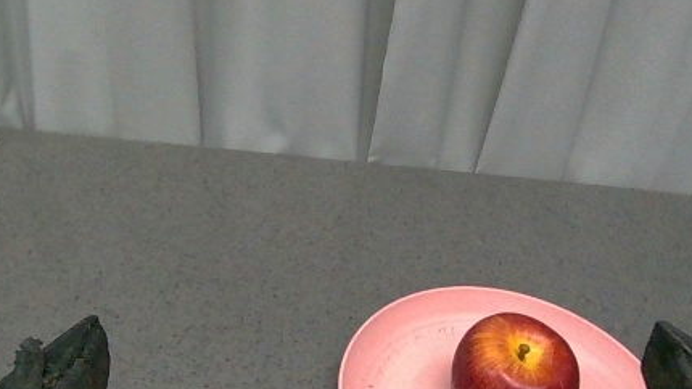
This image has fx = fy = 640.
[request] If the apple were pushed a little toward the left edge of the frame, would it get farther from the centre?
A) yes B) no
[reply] B)
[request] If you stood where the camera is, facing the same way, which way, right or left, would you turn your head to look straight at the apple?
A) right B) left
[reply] A)
